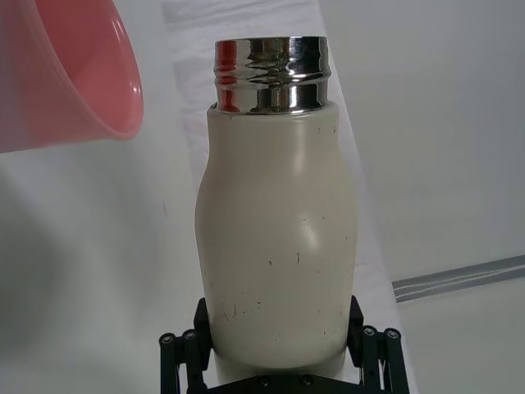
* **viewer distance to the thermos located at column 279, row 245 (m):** 0.117
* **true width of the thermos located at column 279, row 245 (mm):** 65
